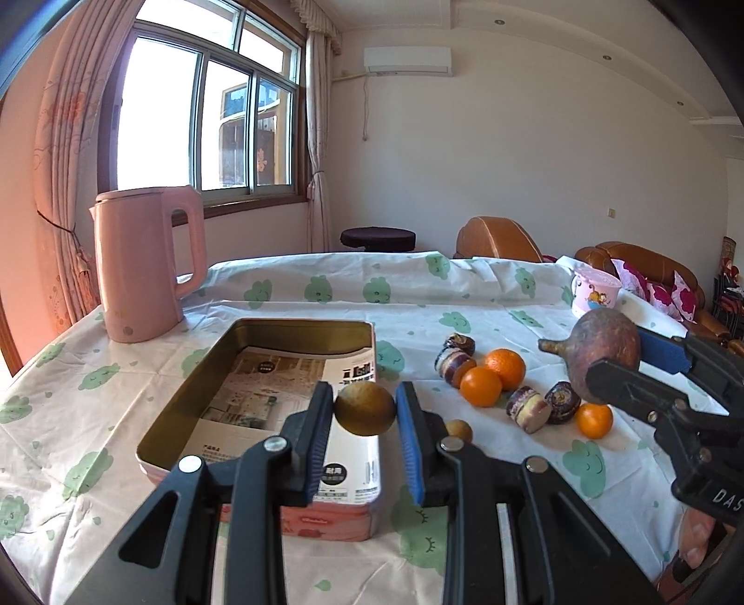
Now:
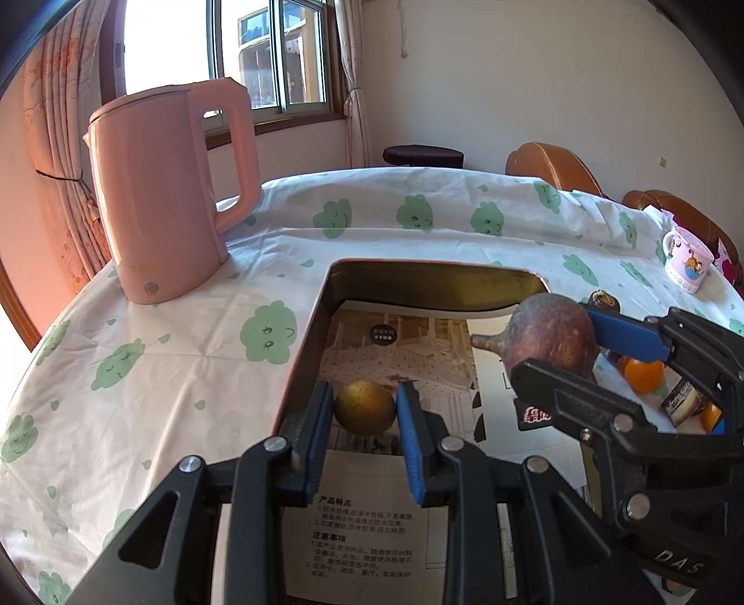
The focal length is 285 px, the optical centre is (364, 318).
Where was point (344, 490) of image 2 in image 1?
[217, 442]
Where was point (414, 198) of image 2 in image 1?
[318, 278]
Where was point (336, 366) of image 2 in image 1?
[232, 383]
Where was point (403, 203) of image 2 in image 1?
[310, 282]
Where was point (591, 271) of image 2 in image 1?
[467, 322]
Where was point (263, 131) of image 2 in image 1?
[233, 210]
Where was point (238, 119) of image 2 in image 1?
[194, 217]
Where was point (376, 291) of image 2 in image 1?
[265, 340]
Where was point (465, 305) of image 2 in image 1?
[329, 351]
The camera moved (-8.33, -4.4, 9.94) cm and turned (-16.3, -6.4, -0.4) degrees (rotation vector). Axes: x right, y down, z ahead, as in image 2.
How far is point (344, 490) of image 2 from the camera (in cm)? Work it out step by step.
Match in image 1: (217, 442)
Lens distortion: too large to triangulate
Depth by eye ≈ 11.9 cm
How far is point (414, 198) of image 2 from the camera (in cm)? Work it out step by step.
Match in image 1: (318, 278)
Lens distortion: too large to triangulate
Depth by eye ≈ 31.6 cm
